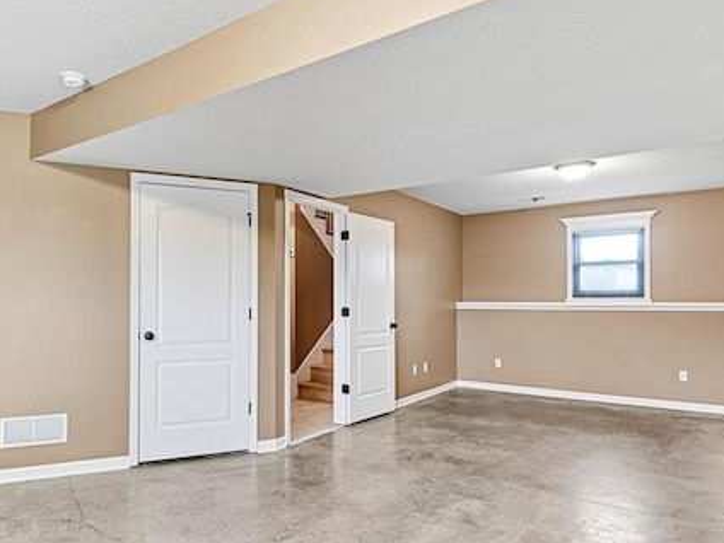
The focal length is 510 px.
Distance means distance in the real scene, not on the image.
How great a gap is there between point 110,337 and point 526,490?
10.1ft

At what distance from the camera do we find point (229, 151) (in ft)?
10.7

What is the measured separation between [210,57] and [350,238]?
2868 millimetres

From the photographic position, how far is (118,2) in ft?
6.85

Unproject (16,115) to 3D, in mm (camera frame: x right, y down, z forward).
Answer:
(-2348, -1055, 3323)

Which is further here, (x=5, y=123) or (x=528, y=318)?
(x=528, y=318)

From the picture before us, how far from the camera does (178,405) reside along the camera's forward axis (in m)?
3.80

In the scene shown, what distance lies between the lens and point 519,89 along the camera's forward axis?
8.00 ft

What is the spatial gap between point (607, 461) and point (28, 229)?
4.53 meters

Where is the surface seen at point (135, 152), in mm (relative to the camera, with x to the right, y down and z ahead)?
(-1479, -768, 3237)

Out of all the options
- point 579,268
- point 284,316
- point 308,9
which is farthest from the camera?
point 579,268

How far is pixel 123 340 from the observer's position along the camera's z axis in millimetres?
3629

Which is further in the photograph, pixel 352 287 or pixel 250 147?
pixel 352 287

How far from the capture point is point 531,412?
5.68m

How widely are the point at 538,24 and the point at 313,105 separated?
3.52ft

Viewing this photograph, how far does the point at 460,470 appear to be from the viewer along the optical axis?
3.68 meters

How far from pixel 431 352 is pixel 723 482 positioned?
11.3ft

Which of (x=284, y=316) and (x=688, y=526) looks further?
(x=284, y=316)

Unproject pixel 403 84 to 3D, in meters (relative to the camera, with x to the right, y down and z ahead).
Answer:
(0.18, -0.84, 2.34)

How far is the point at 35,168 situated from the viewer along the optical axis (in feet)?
11.1

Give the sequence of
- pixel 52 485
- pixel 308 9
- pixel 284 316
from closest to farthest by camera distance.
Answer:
pixel 308 9
pixel 52 485
pixel 284 316

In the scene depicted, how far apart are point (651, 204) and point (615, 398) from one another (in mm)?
2318

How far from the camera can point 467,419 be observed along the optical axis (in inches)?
209
